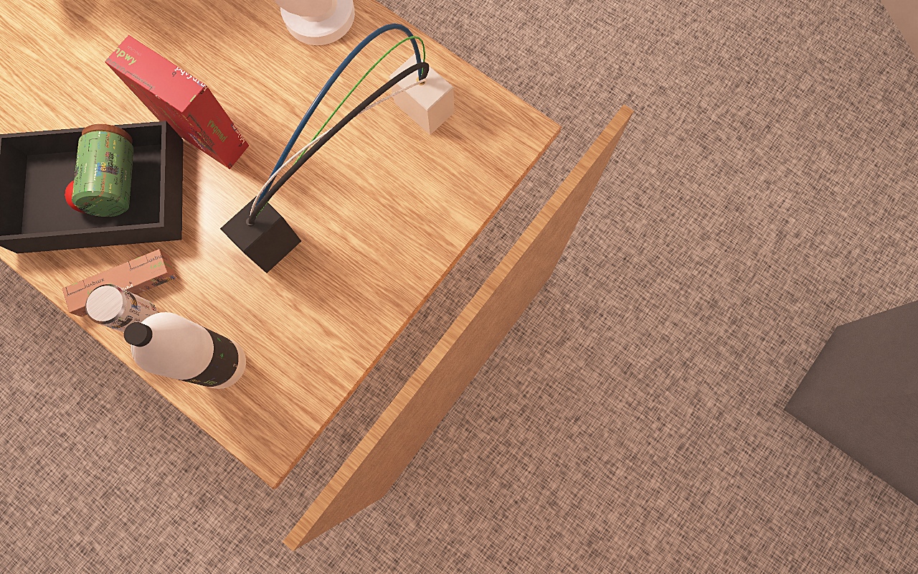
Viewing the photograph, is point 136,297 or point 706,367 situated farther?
point 706,367

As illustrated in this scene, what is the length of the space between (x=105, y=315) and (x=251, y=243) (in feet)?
0.840

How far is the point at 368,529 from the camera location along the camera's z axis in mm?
1956

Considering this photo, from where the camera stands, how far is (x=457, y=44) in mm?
2335

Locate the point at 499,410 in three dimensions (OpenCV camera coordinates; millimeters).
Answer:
(124, 377, 2035)

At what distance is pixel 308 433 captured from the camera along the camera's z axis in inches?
44.50

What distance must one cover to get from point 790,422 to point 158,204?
1.843m

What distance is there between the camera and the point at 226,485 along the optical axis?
78.27 inches

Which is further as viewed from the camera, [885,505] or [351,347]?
[885,505]

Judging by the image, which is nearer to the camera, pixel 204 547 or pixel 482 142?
pixel 482 142

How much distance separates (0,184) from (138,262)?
282 millimetres

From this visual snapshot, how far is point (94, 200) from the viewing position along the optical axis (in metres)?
1.111

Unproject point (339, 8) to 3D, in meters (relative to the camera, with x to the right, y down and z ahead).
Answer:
(-0.231, -0.540, 1.286)

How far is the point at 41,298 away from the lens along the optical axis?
212.8cm

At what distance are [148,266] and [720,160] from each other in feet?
5.959

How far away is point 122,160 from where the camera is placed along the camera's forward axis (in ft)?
3.755

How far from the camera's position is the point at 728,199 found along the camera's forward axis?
2.191m
